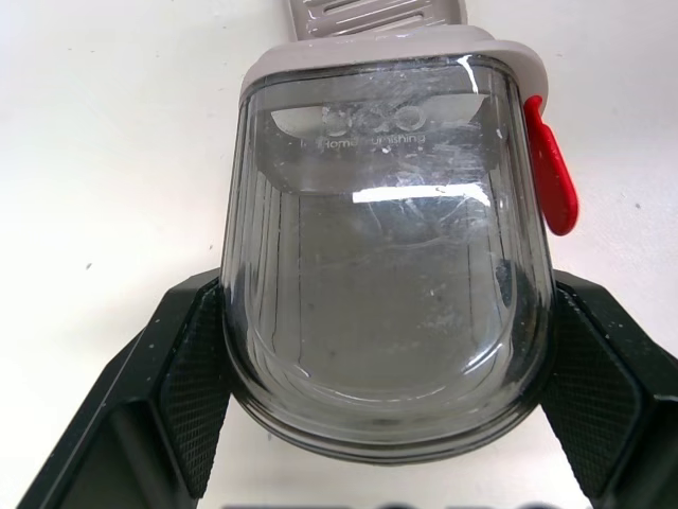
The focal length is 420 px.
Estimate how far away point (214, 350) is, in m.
0.080
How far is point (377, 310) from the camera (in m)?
0.077
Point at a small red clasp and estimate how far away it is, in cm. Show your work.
Position in the image: (556, 191)
Edge pixels: (529, 99), (568, 233)
Size in pixels = sqrt((568 - 529)^2 + (233 - 99)^2) = 140 px
True size ≈ 3.1 cm
Distance from the camera = focal length * true size / size in pixels = 420 * 3.1 / 140 = 9.3 cm
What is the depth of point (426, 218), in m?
0.080
